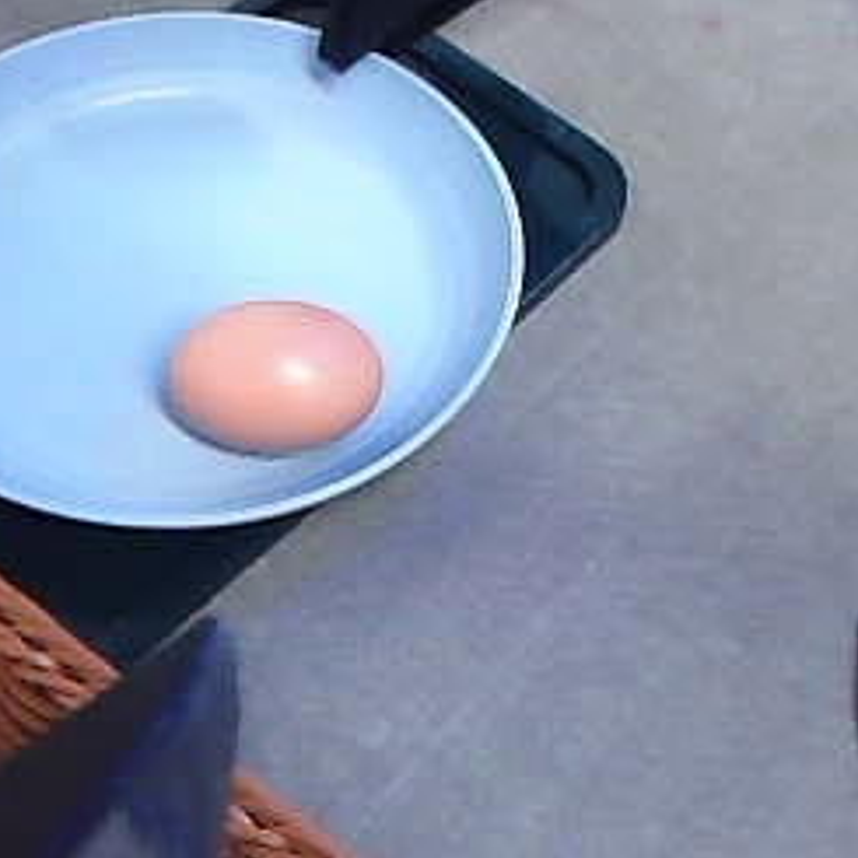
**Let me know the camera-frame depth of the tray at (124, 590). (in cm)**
44.1 cm

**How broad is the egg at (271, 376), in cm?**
4.4 cm

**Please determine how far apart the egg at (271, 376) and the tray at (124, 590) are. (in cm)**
7.1 cm

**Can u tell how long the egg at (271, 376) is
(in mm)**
62 mm

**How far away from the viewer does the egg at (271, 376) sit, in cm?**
45.8 cm

